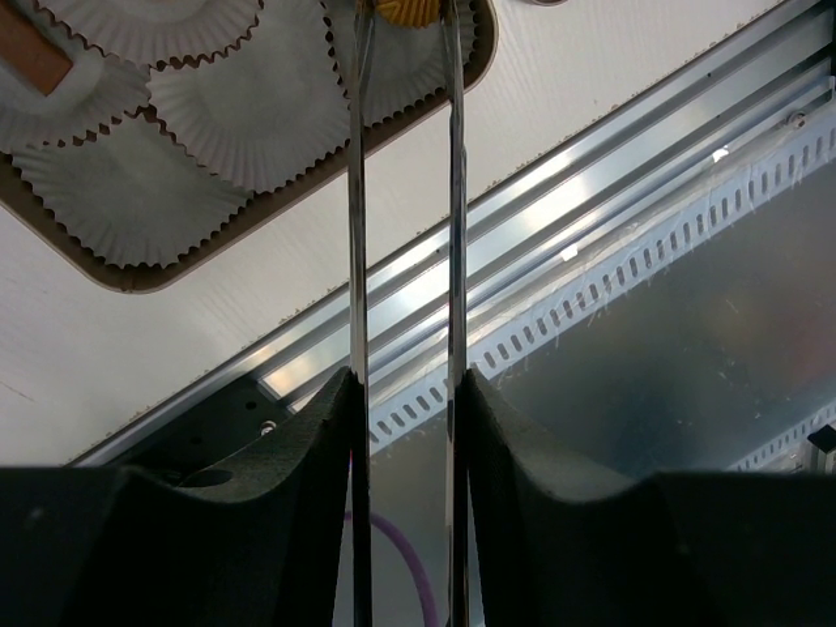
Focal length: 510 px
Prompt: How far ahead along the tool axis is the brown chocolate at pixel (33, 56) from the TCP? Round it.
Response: 11 centimeters

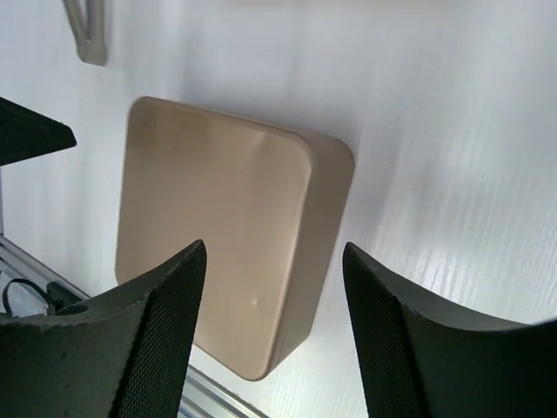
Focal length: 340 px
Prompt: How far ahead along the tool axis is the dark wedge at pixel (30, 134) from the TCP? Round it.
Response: 8 centimeters

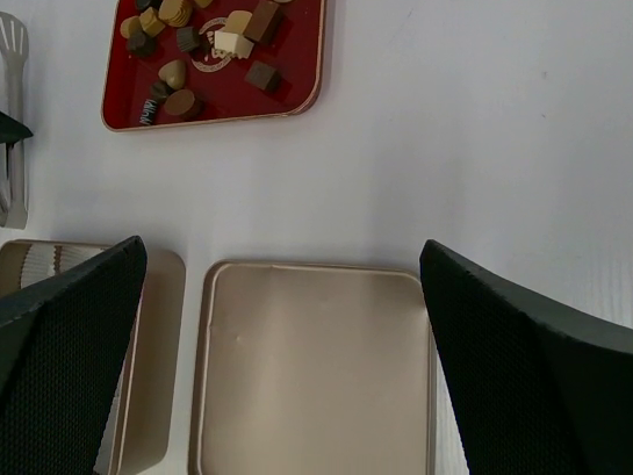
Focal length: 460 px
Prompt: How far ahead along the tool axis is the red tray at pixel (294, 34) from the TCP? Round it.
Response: 28 centimeters

